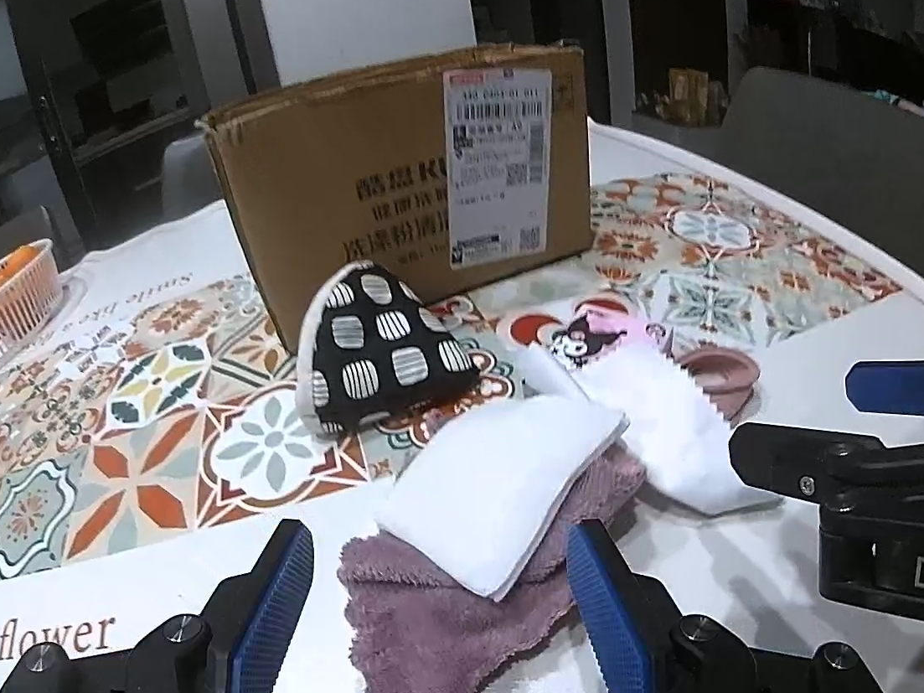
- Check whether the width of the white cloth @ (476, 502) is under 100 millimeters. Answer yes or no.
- Yes
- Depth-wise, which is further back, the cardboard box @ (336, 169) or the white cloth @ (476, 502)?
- The cardboard box, it's more distant.
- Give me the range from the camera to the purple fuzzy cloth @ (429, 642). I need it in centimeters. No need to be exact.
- 16 centimeters, roughly.
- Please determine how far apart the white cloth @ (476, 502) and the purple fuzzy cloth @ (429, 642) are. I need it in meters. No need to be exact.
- Just about 0.05 meters.
